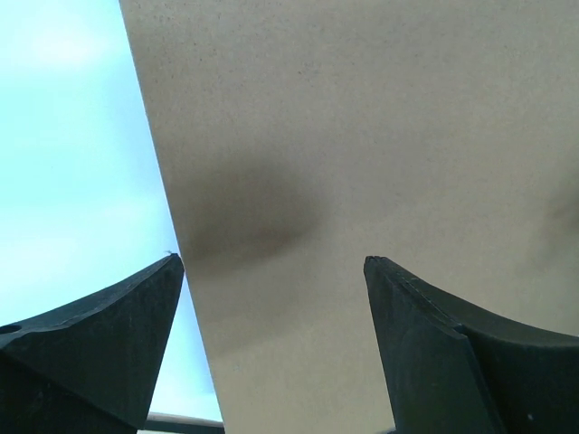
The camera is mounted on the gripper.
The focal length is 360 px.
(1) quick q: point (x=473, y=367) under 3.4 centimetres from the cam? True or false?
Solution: false
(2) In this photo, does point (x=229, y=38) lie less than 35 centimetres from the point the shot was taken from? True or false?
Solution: true
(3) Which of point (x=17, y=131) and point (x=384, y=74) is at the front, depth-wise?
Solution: point (x=384, y=74)
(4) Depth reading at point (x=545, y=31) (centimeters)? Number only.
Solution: 19.4
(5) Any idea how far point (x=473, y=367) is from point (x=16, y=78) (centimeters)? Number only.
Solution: 24.2
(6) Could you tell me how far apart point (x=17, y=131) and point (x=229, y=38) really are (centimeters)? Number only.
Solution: 14.5
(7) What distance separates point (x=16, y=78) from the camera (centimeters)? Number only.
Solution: 18.8
